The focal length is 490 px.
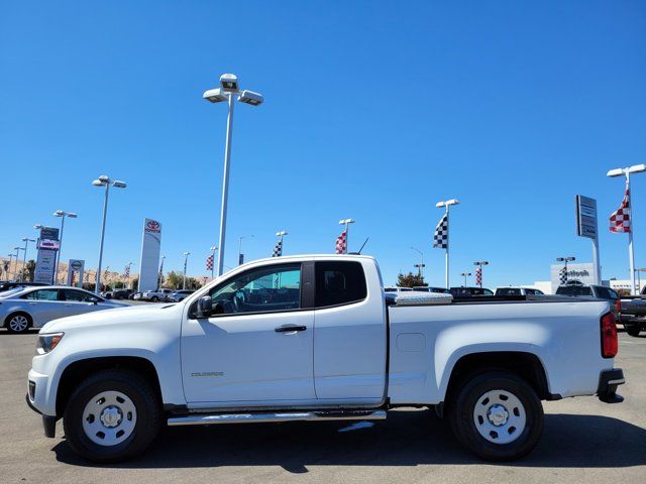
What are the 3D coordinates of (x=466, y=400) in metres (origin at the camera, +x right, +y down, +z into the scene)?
(1.37, 1.51, 4.64)

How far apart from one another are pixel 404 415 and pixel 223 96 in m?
12.6

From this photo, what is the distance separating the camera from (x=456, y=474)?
4309 millimetres

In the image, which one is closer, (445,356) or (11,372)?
(445,356)

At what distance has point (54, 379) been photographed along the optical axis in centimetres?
462

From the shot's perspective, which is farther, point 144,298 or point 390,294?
point 144,298

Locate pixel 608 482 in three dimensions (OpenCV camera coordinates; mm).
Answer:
(2412, 2036, 4121)

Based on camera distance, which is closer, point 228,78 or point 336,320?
point 336,320

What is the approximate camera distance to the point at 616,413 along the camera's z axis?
6602 millimetres

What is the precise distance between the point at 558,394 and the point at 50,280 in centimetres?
5254

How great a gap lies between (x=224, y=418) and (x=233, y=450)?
0.74 m

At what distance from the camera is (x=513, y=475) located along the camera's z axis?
4281 mm

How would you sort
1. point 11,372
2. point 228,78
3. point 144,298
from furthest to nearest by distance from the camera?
point 144,298, point 228,78, point 11,372

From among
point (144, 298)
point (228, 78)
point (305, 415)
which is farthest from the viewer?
point (144, 298)

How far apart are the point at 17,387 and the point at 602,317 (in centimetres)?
844

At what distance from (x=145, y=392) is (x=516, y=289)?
21560 mm

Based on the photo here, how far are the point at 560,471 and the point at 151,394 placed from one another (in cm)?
382

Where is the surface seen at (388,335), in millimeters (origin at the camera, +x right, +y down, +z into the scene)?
(627, 900, 4695)

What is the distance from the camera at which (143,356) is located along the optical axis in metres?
4.63

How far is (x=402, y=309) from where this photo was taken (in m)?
4.78

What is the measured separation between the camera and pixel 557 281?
182ft

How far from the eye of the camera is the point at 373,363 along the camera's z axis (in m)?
4.64

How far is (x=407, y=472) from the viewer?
14.3 ft
